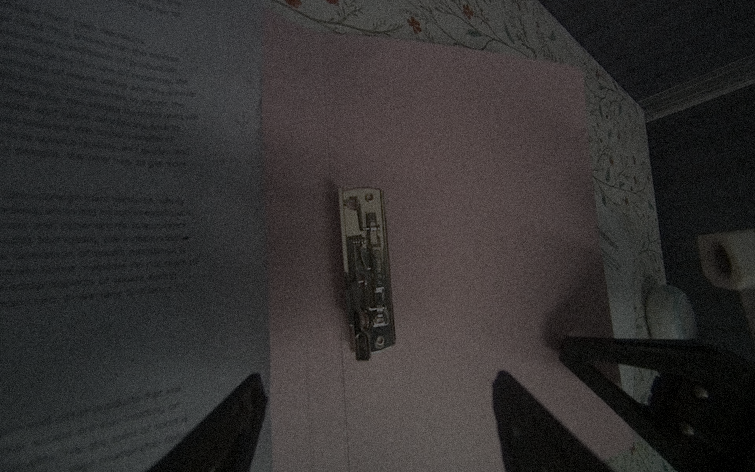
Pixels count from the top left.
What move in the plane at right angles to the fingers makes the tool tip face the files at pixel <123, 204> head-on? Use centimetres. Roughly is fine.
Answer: 11 left, 5 up
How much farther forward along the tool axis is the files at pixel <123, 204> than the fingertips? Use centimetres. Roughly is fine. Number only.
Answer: 5
